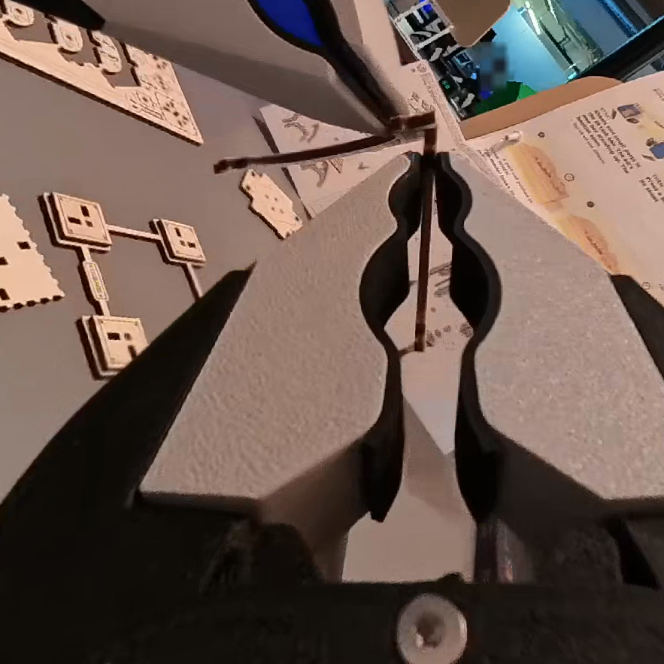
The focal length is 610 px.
How far is the spot at column 275, row 131 located from the spot at column 200, row 649? I need it in inches. Round it.
Answer:
19 inches
Depth-wise, which is further back, the spot at column 275, row 131 or the spot at column 437, row 26?
Answer:
The spot at column 437, row 26
Work out how far the spot at column 13, row 505 is from the spot at column 257, row 459. I need it in inches. Round it.
Answer:
1 inch
How far is the spot at column 13, row 505 from where the picture was taken? I need it in inches. Round it.
Answer:
3 inches
The spot at column 259, row 119 is how far from the camera? I need it in inches. Round it.
Answer:
20 inches
At what distance from the camera does the spot at column 257, row 459 appear? I need it in inches. Round it.
Answer:
3 inches
